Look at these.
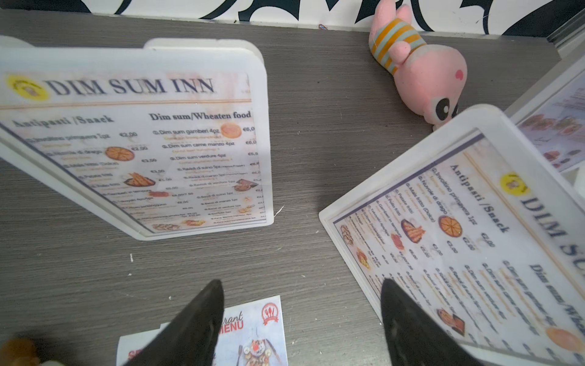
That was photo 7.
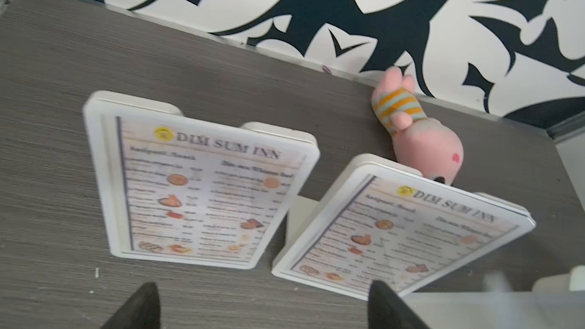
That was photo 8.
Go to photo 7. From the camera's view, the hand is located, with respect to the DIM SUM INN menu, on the right.
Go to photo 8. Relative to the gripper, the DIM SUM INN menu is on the left.
